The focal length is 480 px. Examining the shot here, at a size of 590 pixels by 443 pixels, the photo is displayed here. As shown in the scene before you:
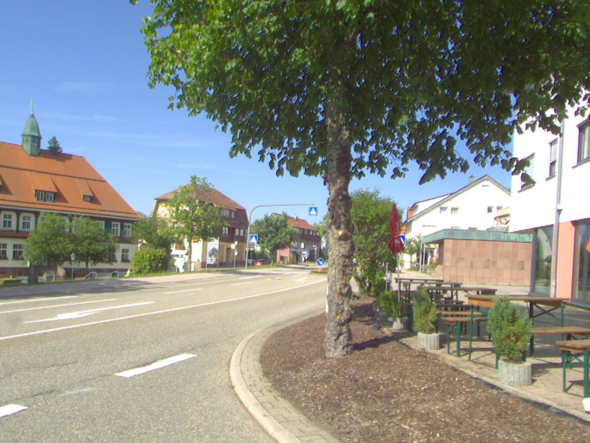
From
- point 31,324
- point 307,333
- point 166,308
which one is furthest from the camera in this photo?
point 166,308

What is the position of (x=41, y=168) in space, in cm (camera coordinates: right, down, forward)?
(-3472, -699, 6292)

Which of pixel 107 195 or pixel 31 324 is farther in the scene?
pixel 107 195

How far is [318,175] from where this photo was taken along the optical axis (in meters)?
7.68

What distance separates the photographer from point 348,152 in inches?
260

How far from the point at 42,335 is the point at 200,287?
13.4m

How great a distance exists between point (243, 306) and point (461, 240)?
2251cm

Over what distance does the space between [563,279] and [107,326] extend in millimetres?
14053

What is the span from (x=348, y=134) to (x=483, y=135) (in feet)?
7.83

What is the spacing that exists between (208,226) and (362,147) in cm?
2538

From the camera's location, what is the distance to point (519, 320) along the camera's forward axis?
5.03 m

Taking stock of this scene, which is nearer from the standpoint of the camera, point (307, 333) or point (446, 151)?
point (446, 151)

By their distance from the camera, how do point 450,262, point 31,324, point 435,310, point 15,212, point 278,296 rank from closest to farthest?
1. point 435,310
2. point 31,324
3. point 278,296
4. point 450,262
5. point 15,212

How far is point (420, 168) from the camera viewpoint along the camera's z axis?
790cm

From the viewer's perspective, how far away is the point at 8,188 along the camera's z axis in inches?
2252

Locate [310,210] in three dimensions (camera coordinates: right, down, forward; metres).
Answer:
(1.32, -0.96, 44.71)

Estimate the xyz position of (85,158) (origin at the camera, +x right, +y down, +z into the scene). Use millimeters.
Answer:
(-31634, -9156, 70026)

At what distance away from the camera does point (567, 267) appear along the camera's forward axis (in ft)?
51.8

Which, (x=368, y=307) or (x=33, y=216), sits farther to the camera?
(x=33, y=216)

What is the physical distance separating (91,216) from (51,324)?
58.7 meters

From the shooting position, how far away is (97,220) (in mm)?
55872

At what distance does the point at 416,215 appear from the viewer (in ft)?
221

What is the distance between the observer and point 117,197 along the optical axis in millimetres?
68923
